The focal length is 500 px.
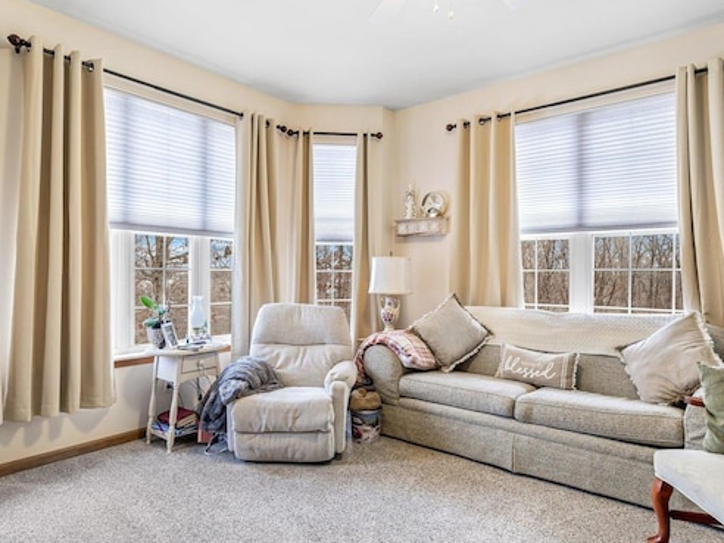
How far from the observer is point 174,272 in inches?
150

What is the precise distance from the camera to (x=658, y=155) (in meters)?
3.46

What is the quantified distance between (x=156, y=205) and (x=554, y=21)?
2.94 metres

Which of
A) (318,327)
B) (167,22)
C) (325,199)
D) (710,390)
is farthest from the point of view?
(325,199)

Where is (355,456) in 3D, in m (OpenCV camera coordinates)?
(-0.05, 1.19, 3.17)

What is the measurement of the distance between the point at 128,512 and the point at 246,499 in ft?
1.85

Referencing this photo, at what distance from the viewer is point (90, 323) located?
3061 mm

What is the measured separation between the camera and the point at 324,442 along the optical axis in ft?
9.82

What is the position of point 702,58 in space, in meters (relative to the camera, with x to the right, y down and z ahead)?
(2.17, -1.36, 3.28)

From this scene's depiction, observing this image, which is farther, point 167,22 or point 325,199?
point 325,199

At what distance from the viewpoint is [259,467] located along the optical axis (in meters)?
2.97

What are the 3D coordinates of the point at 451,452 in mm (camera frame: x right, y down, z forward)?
(577, 1182, 3244)

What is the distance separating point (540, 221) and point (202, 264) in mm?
2713

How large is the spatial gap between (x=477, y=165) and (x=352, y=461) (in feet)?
8.34

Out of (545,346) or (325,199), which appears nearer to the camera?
(545,346)

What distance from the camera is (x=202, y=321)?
3673 millimetres

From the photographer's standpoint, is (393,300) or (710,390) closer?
(710,390)

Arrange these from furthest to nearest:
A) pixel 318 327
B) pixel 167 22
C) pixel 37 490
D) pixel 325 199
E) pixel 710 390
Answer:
pixel 325 199, pixel 318 327, pixel 167 22, pixel 37 490, pixel 710 390

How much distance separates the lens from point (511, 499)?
8.61 ft

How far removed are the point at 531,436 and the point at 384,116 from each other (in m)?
3.13

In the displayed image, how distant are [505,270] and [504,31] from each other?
1727 millimetres

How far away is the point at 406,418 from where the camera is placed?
11.3ft

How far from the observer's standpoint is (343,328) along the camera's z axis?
3.85 metres
